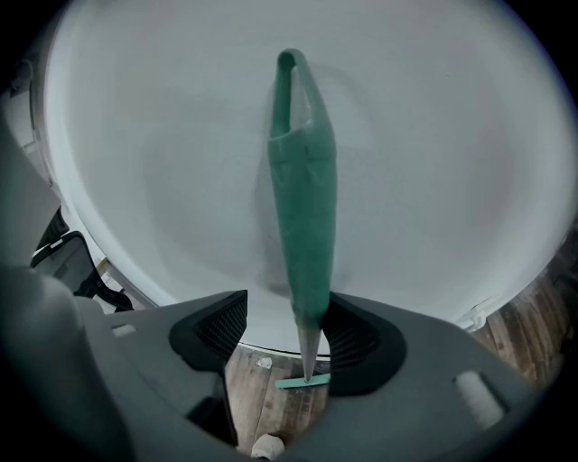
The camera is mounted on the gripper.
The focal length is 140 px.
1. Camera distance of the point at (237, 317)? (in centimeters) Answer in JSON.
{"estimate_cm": 7.1}
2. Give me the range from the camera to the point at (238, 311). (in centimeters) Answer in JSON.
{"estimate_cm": 7.2}
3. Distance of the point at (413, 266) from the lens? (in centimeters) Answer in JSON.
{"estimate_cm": 7.0}
